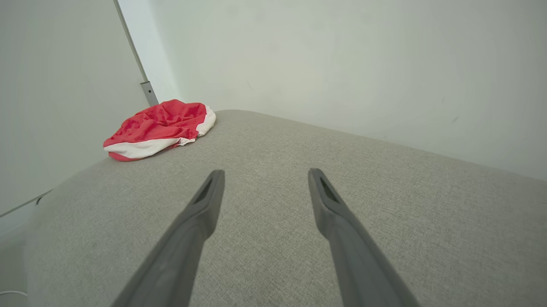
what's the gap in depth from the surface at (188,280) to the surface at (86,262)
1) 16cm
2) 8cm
1) 16cm
